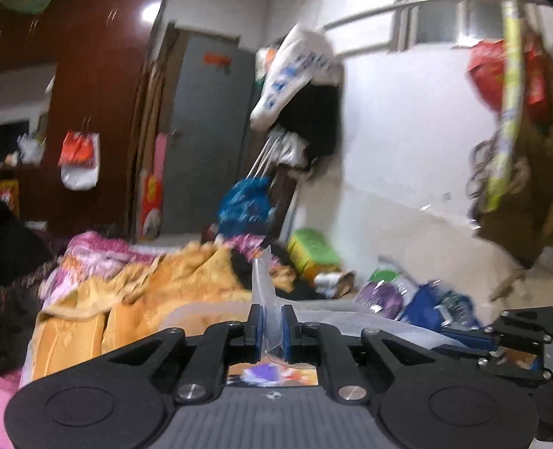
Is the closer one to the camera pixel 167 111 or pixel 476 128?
pixel 476 128

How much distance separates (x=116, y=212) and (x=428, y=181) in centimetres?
217.8

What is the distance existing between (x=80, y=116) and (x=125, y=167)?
0.605m

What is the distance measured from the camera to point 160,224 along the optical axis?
244.7 centimetres

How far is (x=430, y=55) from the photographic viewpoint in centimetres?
81.4

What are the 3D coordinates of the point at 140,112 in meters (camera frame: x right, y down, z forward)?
(-1.156, -0.989, 1.990)

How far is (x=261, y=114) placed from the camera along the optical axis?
1121mm

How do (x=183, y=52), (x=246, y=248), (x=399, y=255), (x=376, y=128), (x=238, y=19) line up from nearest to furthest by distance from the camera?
(x=399, y=255) < (x=376, y=128) < (x=246, y=248) < (x=183, y=52) < (x=238, y=19)

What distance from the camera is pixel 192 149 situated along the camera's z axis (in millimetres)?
2404

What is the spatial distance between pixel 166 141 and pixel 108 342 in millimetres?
2091

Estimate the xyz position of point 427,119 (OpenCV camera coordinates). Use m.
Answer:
(0.573, -0.413, 0.869)

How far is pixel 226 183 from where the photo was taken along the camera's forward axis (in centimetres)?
266.9

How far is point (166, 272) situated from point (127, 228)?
1345 mm

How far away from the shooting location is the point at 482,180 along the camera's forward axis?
1.733 feet

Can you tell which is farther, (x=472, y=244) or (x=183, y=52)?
(x=183, y=52)

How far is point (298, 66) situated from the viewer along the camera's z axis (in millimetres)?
1061

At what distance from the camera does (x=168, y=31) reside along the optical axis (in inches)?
79.64
